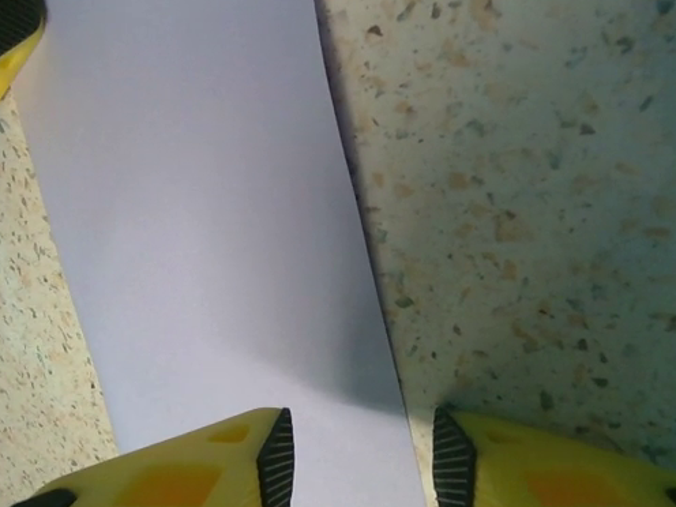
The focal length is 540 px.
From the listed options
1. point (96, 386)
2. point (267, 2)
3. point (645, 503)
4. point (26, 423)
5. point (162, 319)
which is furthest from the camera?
point (26, 423)

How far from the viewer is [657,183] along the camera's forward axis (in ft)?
0.20

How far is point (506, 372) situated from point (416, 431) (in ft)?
0.08

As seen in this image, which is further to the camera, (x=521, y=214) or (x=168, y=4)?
(x=168, y=4)

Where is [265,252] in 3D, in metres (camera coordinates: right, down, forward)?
(-0.014, 0.000, 0.104)

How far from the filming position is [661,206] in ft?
0.20

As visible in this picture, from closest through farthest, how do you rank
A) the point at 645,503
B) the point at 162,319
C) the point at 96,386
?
the point at 645,503
the point at 162,319
the point at 96,386

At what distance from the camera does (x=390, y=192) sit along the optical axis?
0.08 meters

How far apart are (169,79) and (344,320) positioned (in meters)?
0.06

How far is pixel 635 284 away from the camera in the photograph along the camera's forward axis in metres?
0.07

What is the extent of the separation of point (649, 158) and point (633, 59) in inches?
0.46

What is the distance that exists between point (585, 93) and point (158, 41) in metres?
0.08

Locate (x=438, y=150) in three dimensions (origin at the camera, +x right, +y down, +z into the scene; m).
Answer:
(0.015, -0.015, 0.077)

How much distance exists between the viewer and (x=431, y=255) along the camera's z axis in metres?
0.08

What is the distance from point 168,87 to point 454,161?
6.2 centimetres

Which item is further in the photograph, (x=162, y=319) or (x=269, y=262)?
(x=162, y=319)

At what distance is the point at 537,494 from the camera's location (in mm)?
66

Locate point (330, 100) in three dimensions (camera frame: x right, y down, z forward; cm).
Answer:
(-0.1, -2.5, 8.5)

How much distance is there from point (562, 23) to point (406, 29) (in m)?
0.02

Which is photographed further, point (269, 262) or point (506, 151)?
point (269, 262)

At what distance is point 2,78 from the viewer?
13.0cm

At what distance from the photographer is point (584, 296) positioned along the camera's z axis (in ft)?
0.23

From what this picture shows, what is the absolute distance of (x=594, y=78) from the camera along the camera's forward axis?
6.2 cm
